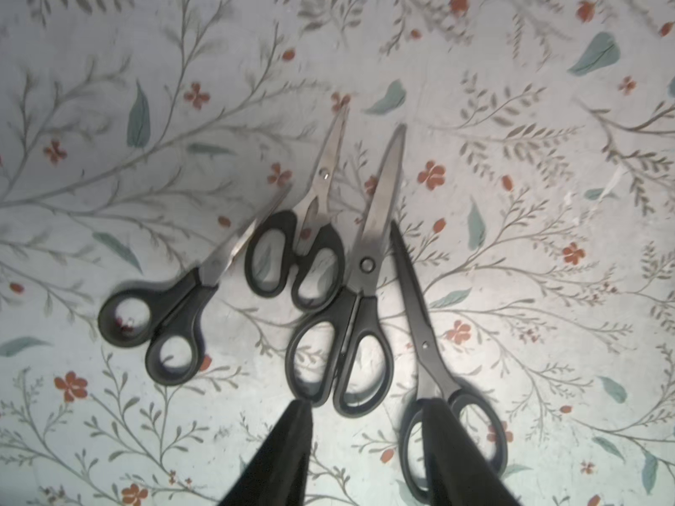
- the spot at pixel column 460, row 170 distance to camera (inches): 7
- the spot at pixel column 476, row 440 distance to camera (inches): 7
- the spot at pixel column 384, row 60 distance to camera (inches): 6
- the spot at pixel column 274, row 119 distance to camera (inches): 7
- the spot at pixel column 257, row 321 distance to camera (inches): 7
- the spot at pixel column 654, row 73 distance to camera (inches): 6
